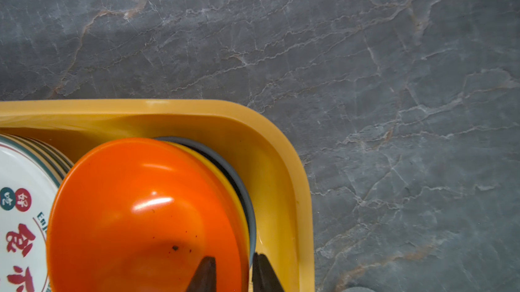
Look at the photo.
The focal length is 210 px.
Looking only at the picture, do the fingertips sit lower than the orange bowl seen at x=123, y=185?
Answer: Yes
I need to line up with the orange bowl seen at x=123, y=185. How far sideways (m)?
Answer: Left by 0.059 meters
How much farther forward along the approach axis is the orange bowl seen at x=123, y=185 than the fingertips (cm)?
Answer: 3.3 centimeters
